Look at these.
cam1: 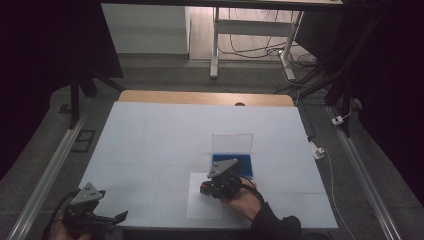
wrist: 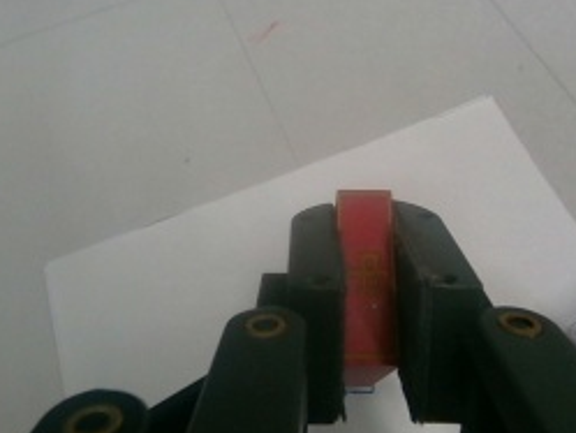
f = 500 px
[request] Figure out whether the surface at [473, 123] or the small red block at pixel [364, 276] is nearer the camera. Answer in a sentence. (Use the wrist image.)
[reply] Of the small red block at pixel [364, 276] and the surface at [473, 123], nearest the camera position is the small red block at pixel [364, 276].
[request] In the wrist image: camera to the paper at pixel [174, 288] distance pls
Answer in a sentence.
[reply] Relative to the camera, the paper at pixel [174, 288] sits at a depth of 0.146m.
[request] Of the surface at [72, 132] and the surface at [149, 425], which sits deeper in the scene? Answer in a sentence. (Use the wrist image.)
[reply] Given the surface at [72, 132] and the surface at [149, 425], the farther one from the lens is the surface at [72, 132].
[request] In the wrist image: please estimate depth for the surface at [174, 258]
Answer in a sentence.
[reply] The range from the camera to the surface at [174, 258] is 0.151m.
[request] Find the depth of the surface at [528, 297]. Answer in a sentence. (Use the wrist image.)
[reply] Along the camera's viewing axis, the surface at [528, 297] is 0.133m out.
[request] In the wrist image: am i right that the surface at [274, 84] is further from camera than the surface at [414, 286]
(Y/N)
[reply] Y
